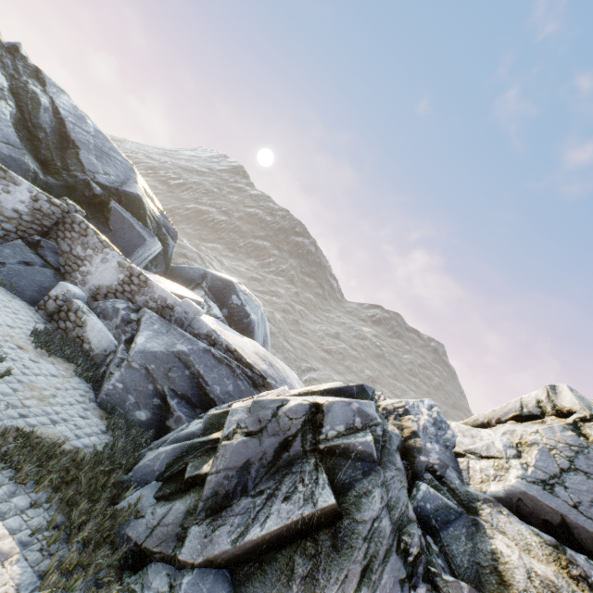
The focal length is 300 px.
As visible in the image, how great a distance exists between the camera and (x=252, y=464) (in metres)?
5.14

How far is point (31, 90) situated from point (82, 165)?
4451 millimetres

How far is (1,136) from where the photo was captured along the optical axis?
10.9 meters

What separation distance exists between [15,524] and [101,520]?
120 centimetres

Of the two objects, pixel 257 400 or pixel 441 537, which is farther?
pixel 257 400

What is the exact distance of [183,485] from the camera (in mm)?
5344

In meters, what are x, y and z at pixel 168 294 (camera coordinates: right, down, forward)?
(-4.47, -0.08, 10.32)

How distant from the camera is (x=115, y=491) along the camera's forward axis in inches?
207

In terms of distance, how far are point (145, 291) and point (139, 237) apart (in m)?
4.94

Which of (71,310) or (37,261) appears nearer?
(71,310)

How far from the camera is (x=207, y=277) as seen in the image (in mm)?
20672

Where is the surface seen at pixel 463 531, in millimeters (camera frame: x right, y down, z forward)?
(2514, 3531, 4457)

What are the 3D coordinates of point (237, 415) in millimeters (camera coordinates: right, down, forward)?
(-1198, 2425, 6039)

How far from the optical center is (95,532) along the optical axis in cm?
450

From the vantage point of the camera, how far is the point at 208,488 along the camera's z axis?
4891 millimetres

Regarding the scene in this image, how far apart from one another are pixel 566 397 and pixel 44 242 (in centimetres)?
1564

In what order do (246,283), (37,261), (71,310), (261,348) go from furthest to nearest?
(246,283) → (261,348) → (37,261) → (71,310)

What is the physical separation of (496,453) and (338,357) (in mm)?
53493

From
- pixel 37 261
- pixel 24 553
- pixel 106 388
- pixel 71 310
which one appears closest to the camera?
pixel 24 553

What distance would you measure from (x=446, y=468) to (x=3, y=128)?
17630mm

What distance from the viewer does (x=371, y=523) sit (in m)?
4.30

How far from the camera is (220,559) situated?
13.6 feet

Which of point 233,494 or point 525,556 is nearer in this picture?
point 525,556
